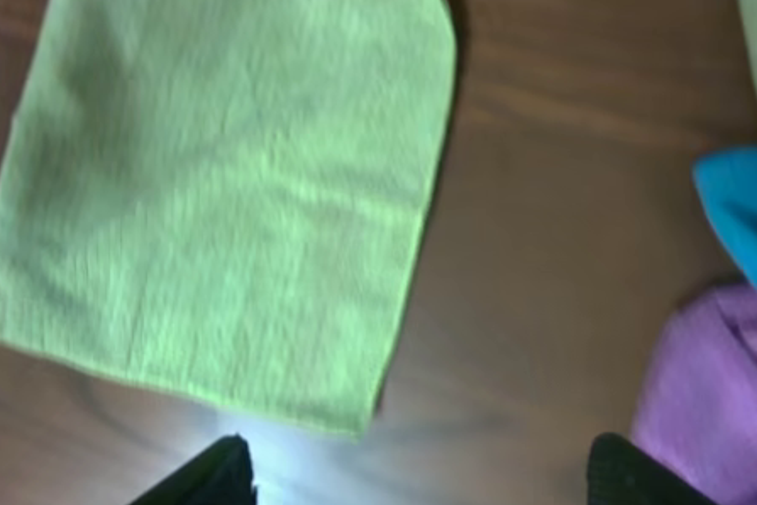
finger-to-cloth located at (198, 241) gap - 12.3 in
